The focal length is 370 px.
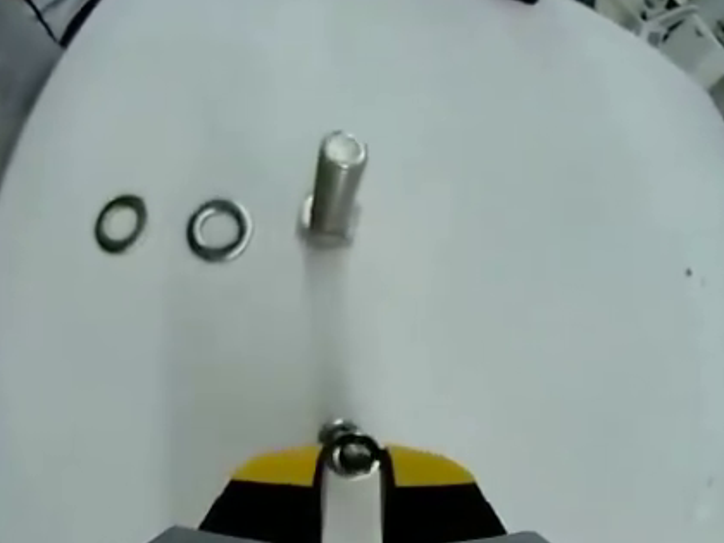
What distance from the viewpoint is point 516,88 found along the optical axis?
0.877ft

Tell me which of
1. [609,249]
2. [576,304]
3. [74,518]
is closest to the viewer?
[74,518]

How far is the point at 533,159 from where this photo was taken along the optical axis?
242 millimetres

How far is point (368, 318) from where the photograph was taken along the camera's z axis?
182 mm

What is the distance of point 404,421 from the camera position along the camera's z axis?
0.170 metres

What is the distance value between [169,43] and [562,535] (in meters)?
0.454

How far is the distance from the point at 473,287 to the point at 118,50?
328mm

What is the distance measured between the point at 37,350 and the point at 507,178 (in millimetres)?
313

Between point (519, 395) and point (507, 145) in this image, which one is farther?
point (507, 145)

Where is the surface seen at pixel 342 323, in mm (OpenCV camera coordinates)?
(-10, 25, 179)

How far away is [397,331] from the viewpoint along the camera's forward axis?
0.183m

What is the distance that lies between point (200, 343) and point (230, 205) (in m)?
0.075

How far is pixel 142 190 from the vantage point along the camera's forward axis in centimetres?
18.1

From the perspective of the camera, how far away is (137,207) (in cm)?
17.7

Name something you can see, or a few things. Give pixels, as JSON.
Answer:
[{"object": "small washer", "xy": [349, 452]}]

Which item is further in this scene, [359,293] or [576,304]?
[576,304]

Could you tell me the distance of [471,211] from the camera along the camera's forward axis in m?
0.215

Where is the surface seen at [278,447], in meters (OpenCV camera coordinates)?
(-0.039, 0.083, 0.155)
